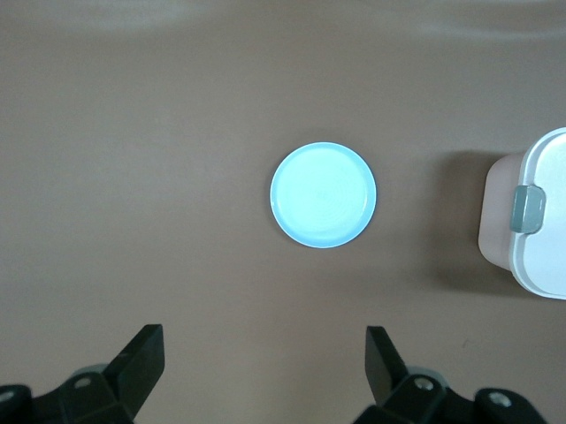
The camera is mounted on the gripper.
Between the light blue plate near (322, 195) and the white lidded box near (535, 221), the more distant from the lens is the light blue plate.
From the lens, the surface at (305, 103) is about 61 centimeters away.
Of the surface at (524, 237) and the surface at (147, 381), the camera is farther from the surface at (524, 237).
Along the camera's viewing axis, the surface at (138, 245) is 63 centimeters out.
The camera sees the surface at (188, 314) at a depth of 63 centimeters.
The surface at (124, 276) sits 63 centimeters from the camera.
